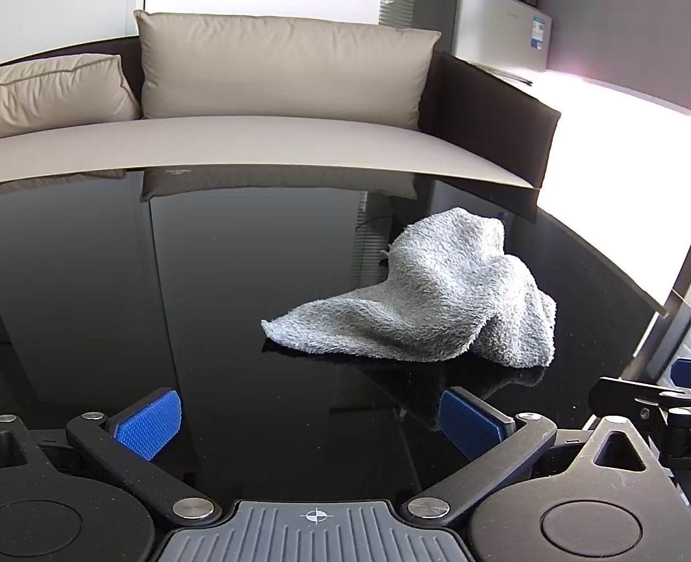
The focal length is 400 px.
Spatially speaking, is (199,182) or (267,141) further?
(267,141)

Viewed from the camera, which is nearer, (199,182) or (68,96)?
(199,182)

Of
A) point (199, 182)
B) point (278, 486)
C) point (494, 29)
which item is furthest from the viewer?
point (494, 29)

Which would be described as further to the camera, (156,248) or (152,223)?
(152,223)

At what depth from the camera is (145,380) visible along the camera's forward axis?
0.192m

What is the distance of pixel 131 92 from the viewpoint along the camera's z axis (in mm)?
1064

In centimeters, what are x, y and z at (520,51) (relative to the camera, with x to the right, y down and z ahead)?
(72.2, -92.2, 131.0)

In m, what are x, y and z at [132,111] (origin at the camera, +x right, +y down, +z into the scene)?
(-0.671, -0.557, 1.072)

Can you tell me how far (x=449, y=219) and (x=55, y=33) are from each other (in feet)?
5.366

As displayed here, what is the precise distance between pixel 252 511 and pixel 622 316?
37.0cm

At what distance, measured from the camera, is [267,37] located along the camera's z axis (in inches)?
39.97

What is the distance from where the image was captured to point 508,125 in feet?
3.083

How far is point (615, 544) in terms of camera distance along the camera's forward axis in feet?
0.140

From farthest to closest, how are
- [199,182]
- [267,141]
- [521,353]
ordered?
[267,141]
[199,182]
[521,353]

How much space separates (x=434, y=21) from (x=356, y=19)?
349 millimetres

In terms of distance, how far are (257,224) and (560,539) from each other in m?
0.354

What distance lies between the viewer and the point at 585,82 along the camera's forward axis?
1.182 meters

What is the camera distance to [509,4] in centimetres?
119.6

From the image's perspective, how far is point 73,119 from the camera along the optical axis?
0.918 meters

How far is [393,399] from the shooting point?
7.93 inches

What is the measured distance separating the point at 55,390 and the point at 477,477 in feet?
0.701

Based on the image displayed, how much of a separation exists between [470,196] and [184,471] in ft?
1.582

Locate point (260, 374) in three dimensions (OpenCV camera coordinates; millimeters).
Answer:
(-45, 50, 207)
